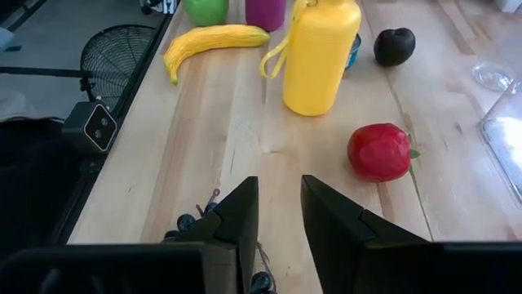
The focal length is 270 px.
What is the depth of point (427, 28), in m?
0.494
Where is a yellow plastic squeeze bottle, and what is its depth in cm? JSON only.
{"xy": [314, 48], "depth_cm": 27.5}
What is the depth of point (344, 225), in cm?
6.6
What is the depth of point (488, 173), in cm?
31.0
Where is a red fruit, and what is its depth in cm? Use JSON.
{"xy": [379, 141], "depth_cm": 26.4}
